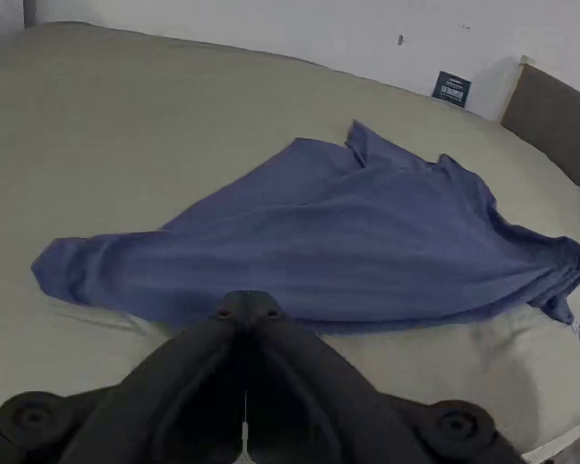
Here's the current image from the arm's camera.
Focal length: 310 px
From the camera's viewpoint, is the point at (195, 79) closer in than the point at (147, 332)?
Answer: Nope.
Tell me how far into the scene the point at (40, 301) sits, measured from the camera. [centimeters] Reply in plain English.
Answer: The point at (40, 301) sits about 20.1 centimetres away.
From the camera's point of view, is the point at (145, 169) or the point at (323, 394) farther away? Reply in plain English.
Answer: The point at (145, 169) is deeper.
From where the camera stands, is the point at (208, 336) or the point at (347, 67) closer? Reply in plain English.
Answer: The point at (208, 336), by the look of it.
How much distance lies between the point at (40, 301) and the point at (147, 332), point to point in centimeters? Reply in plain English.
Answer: 9.9 centimetres
